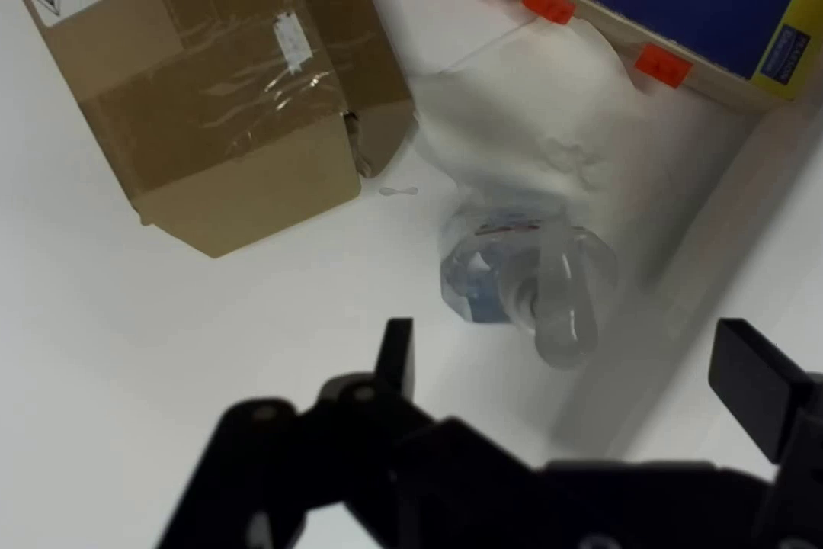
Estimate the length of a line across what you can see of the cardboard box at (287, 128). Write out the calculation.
Physical size ~ 14.6 cm
Endpoints: (91, 128), (407, 128)
Apparent size = 407 - 91 = 316 px
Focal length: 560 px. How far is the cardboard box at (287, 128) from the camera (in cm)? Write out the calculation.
Depth = focal length * physical size / apparent size = 560 * 14.6 / 316 = 25.9 cm
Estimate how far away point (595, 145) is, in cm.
32.1
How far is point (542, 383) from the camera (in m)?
0.352
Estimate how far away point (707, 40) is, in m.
0.271
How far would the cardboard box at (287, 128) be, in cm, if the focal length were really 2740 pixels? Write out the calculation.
Depth = focal length * physical size / apparent size = 2740 * 14.6 / 316 = 126.6 cm
